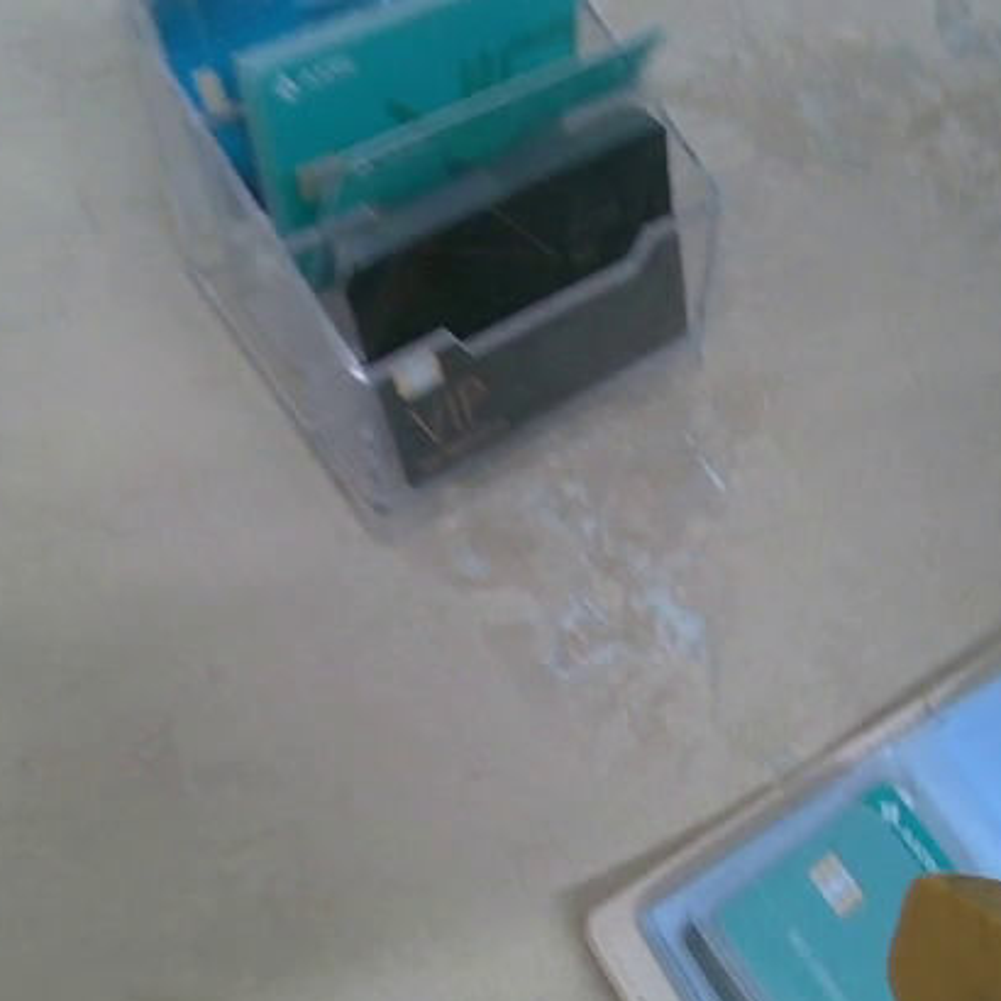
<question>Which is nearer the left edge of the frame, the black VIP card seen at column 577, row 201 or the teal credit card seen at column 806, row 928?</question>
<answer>the black VIP card</answer>
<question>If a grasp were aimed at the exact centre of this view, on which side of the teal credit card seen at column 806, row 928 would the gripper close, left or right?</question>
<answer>left</answer>
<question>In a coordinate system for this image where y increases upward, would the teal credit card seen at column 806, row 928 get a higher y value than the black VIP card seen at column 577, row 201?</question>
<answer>no</answer>
